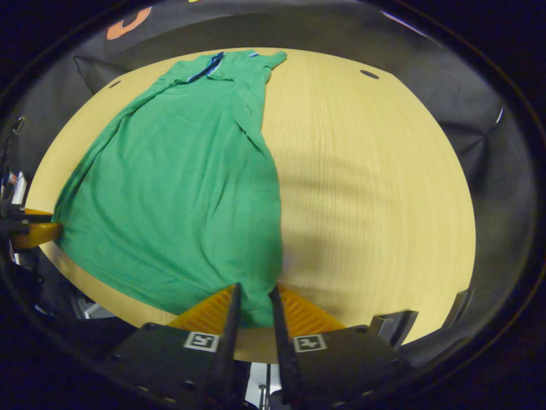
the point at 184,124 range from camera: 0.190m
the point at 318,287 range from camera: 0.133m
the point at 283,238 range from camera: 0.148m
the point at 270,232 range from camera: 0.148m
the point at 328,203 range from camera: 0.161m
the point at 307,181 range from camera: 0.168m
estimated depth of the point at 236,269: 0.134m
